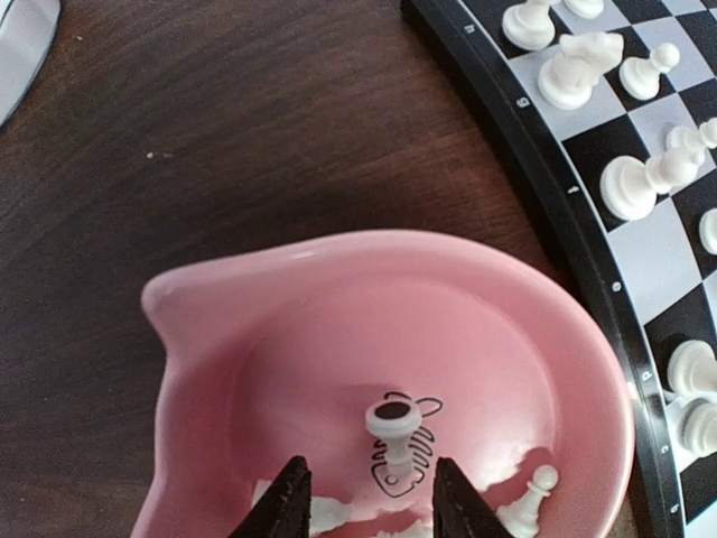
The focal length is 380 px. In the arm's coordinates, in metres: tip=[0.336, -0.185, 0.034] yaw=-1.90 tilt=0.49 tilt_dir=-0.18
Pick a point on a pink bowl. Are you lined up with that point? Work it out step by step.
Pink bowl: pixel (285, 339)
Where the gripper would land: (377, 453)
Gap right in the picture ≈ -0.028 m
Gap up in the picture ≈ 0.036 m
Picture right, in the arm's axes = (cos(yaw), sin(yaw)) = (cos(-1.90), sin(-1.90)) = (-0.323, -0.946)
Picture up, in the arm's axes = (-sin(yaw), cos(yaw)) = (0.946, -0.323)
Move = gap right × picture right + gap up × picture up = -0.028 × (-0.323, -0.946) + 0.036 × (0.946, -0.323) = (0.043, 0.015) m
Target = tip + move = (0.336, -0.185) + (0.043, 0.015) = (0.379, -0.170) m
Distance to move = √(0.043² + 0.015²) = 0.046 m
Lined up (within 0.02 m)? 0.046 ≥ 0.02, so no
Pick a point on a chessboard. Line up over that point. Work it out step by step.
Chessboard: pixel (643, 271)
Where the gripper would land: (377, 453)
Gap right in the picture ≈ 0.084 m
Gap up in the picture ≈ 0.056 m
Picture right, in the arm's axes = (cos(yaw), sin(yaw)) = (cos(-1.90), sin(-1.90)) = (-0.323, -0.946)
Picture up, in the arm's axes = (-sin(yaw), cos(yaw)) = (0.946, -0.323)
Move = gap right × picture right + gap up × picture up = 0.084 × (-0.323, -0.946) + 0.056 × (0.946, -0.323) = (0.026, -0.098) m
Target = tip + move = (0.336, -0.185) + (0.026, -0.098) = (0.362, -0.283) m
Distance to move = √(0.026² + (-0.098)²) = 0.101 m
Lined up before the move (within 0.02 m)? 0.101 ≥ 0.02, so no
